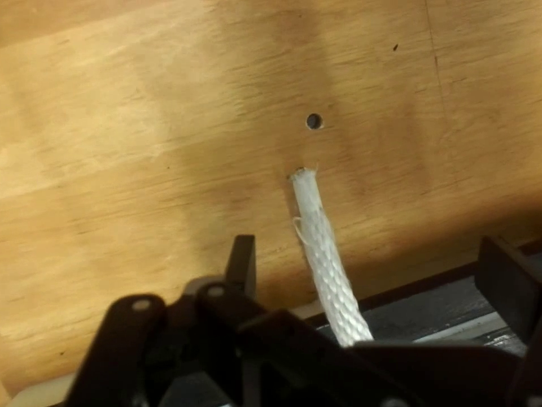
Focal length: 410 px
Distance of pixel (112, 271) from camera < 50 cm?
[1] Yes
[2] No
[1]
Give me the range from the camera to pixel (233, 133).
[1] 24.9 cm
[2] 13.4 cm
[1]
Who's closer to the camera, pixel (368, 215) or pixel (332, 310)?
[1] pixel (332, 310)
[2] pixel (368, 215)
[1]
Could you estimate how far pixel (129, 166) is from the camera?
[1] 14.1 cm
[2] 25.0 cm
[2]
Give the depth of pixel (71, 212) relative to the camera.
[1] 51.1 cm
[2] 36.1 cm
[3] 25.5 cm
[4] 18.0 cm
[3]
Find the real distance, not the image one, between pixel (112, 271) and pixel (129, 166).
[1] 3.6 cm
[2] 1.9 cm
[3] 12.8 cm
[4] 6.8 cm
[4]
